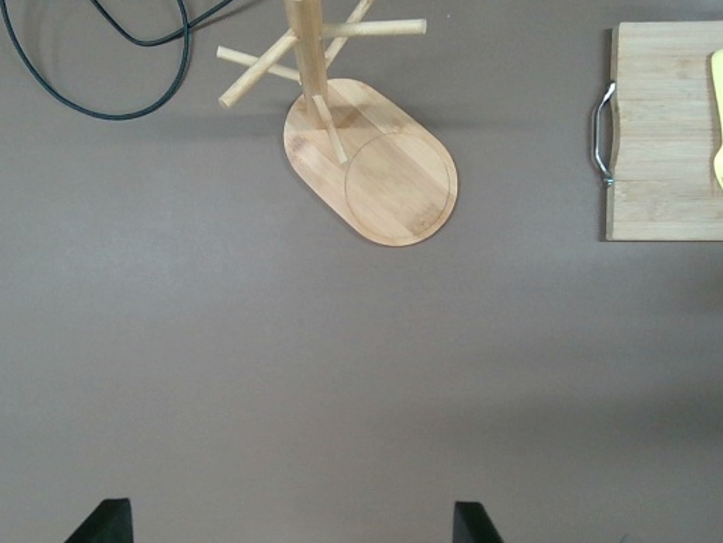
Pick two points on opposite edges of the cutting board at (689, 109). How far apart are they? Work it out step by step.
True size ≈ 23.7 cm
Edges: (689, 23), (689, 239)
Size in the image = 239 − 23 = 216 px
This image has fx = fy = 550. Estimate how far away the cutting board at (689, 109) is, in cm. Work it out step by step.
Depth = focal length × true size / size in the image = 550 × 23.7 / 216 = 60.3 cm
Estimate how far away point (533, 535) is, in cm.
65.4
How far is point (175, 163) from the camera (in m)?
0.638
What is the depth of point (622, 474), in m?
0.647
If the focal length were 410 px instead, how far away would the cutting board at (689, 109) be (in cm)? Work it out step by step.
Depth = focal length × true size / size in the image = 410 × 23.7 / 216 = 45.0 cm
